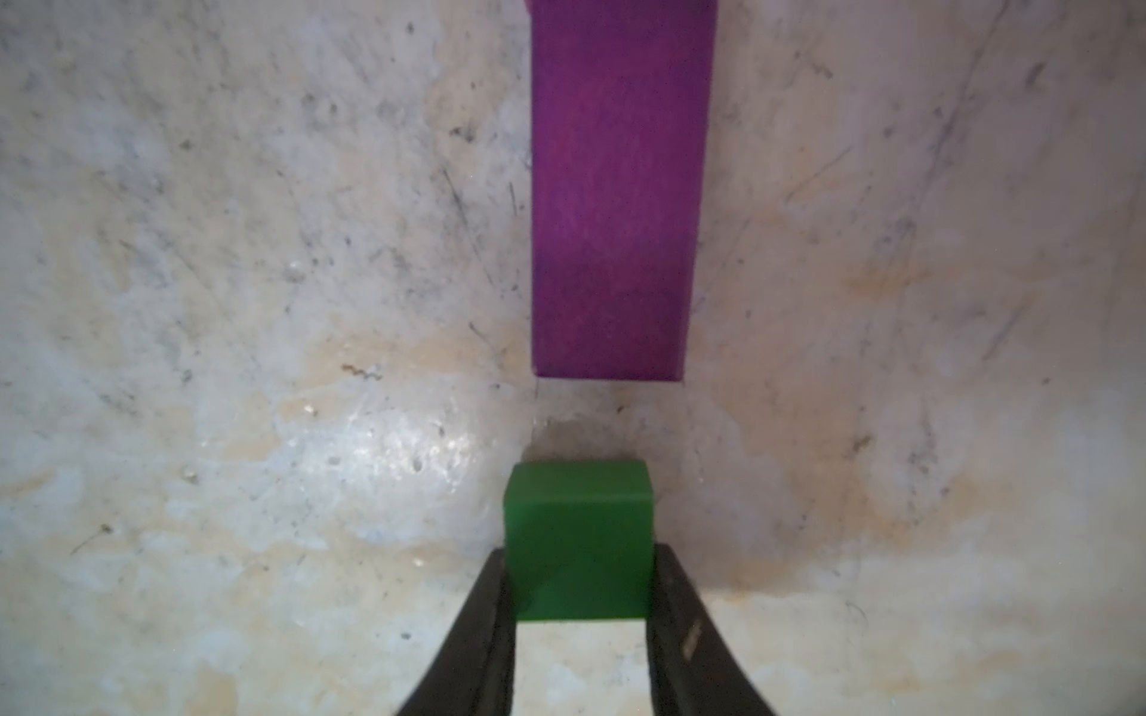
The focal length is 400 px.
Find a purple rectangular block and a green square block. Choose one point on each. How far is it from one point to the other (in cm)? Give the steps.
Purple rectangular block: pixel (622, 55), depth ≈ 6.4 cm
Green square block: pixel (579, 508), depth ≈ 8.3 cm
Gap across the image ≈ 7.4 cm
Depth gap = 8.3 - 6.4 = 1.9 cm
Distance = √(gap across the image² + depth gap²) = √(7.4² + 1.9²) = 7.6 cm
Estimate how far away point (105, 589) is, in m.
0.10
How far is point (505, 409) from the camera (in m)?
0.09
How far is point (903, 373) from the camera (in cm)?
9.2
